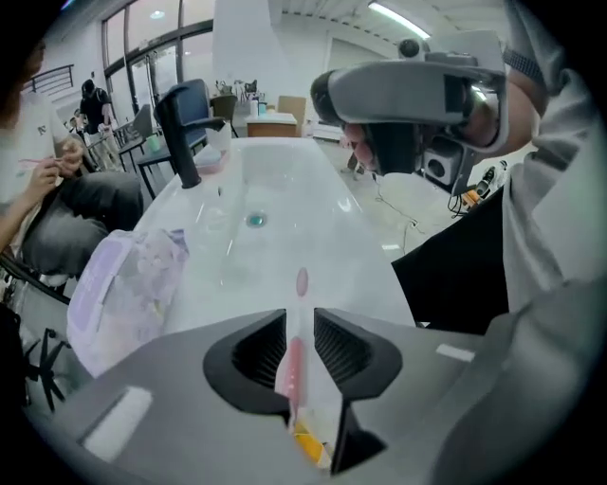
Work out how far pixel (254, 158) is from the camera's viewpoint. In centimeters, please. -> Approximately 40.2 centimeters.
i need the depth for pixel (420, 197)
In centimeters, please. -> Approximately 180.9 centimeters.
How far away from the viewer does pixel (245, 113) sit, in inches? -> Approximately 89.2 inches.
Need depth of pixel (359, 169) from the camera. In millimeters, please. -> Approximately 1936 millimeters.
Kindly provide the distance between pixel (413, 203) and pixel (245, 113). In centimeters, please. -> Approximately 349.7 centimeters.
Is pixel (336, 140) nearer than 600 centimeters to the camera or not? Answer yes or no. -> Yes.
